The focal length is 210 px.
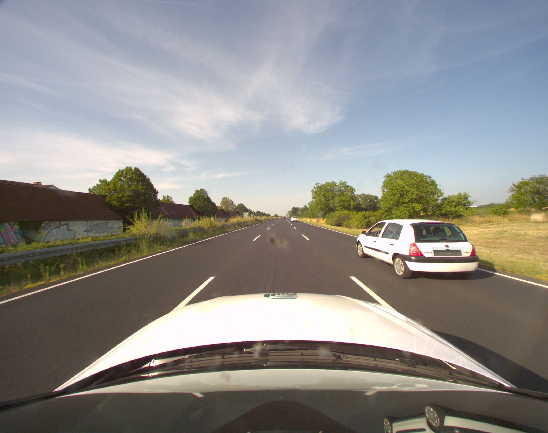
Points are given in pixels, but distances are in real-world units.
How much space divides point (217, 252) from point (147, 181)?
119 feet

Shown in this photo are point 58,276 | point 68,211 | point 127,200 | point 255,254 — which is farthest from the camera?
point 127,200

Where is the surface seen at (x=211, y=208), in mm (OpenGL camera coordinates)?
(-21026, 2118, -65189)

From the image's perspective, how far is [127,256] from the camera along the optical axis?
795 cm

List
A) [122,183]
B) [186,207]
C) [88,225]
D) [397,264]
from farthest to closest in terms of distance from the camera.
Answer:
[186,207]
[122,183]
[88,225]
[397,264]

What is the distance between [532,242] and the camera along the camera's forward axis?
13.3 meters

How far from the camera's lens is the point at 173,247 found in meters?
11.1

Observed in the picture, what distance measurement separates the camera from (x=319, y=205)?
40.1m

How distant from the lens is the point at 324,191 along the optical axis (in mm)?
41595

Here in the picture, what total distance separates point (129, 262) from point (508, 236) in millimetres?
25379

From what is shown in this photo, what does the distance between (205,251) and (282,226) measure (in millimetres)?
21869

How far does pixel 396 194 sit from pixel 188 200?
55484mm

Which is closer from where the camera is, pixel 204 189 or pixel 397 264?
pixel 397 264

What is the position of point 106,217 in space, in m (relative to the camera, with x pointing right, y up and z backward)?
(-25.74, -0.35, -30.78)

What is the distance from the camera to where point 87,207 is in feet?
96.1

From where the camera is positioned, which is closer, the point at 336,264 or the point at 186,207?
the point at 336,264

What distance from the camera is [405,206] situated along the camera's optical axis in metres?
27.4

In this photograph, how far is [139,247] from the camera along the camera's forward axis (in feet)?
32.8

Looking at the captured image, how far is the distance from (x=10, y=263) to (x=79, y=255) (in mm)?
1725

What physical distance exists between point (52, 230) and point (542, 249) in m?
42.2

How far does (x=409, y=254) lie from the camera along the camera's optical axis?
14.9ft

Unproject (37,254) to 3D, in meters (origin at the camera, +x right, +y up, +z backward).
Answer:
(-7.18, -1.15, -6.12)

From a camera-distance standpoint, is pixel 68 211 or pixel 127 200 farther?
pixel 127 200
